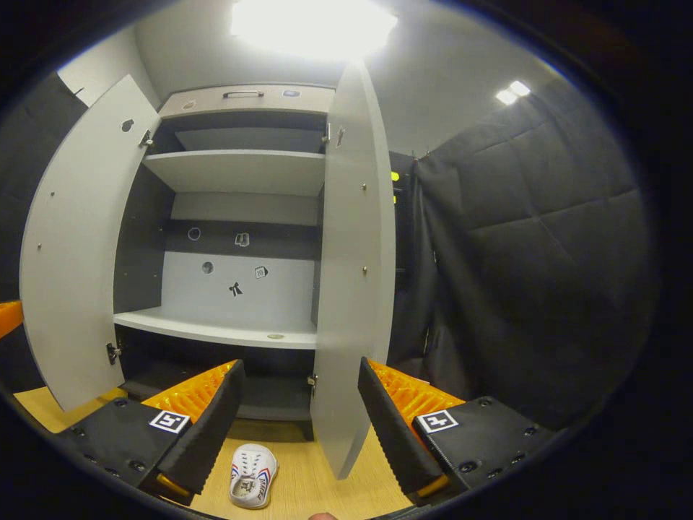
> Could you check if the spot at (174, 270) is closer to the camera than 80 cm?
Yes.
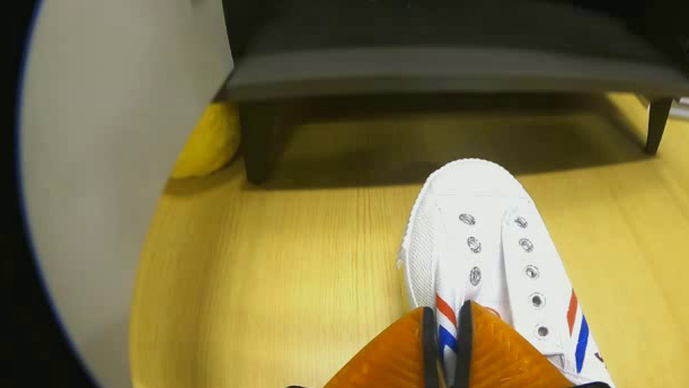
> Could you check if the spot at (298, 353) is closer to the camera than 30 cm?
Yes.
